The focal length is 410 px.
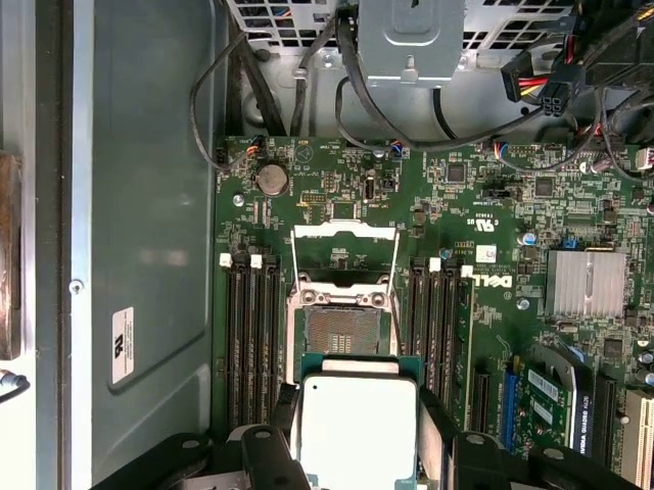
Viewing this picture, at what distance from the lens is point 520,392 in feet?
0.838

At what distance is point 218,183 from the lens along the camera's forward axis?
279 mm

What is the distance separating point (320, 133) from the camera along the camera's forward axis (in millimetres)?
289

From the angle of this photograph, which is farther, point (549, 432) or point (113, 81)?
point (549, 432)

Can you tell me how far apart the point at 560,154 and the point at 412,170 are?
9.8 cm

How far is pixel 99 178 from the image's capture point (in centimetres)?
14.9

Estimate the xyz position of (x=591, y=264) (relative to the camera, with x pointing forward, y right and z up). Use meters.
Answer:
(0.260, 0.172, -0.008)

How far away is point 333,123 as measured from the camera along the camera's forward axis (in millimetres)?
288

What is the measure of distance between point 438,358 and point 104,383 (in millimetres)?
201

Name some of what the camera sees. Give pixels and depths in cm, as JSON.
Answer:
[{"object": "finned silver heat sink", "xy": [585, 283], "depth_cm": 25.8}]

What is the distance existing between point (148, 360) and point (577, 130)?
292mm

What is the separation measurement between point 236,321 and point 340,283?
0.253 feet

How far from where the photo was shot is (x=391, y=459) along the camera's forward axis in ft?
0.470

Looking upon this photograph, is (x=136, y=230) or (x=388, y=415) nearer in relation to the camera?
(x=388, y=415)

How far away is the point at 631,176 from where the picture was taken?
26.0 centimetres

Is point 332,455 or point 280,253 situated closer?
point 332,455

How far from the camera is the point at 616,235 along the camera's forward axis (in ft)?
0.872

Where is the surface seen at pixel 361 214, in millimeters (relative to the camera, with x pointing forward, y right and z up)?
(275, 25, 26)
